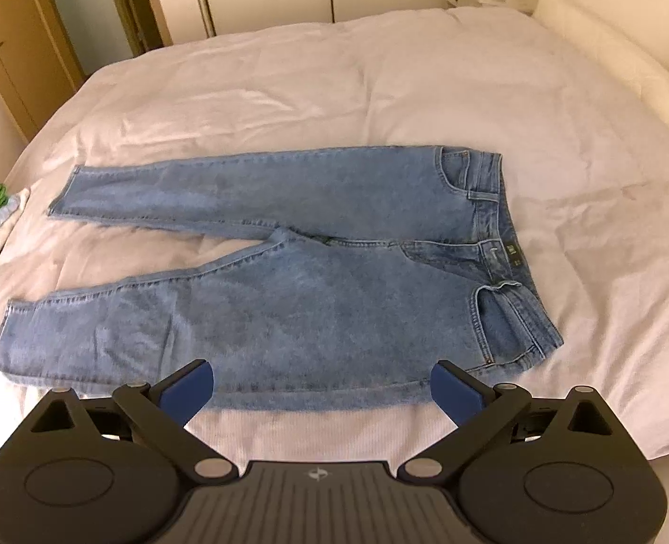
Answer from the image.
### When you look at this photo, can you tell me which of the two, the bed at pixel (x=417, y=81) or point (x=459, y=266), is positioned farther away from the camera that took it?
bed at pixel (x=417, y=81)

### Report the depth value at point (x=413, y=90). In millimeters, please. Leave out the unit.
696

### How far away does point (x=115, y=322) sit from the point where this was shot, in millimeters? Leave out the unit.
457

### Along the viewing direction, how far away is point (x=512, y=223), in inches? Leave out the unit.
20.3

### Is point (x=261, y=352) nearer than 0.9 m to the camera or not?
yes

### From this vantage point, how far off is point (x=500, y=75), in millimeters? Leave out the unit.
692

